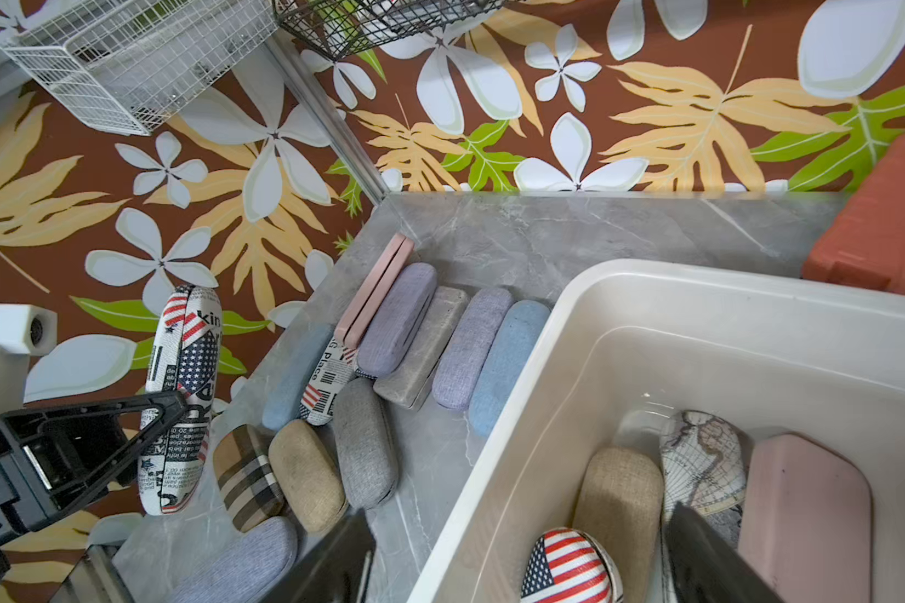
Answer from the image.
Q1. Of left or right, which half of the picture lacks the part of the storage box located at [901, 379]?
1. left
2. right
A1. 1

Q2. Moving the flag-print case located at [186, 350] the greatest distance sideways to touch a side border, which border, right or left, would it touch?
1. right
2. left
A2. 1

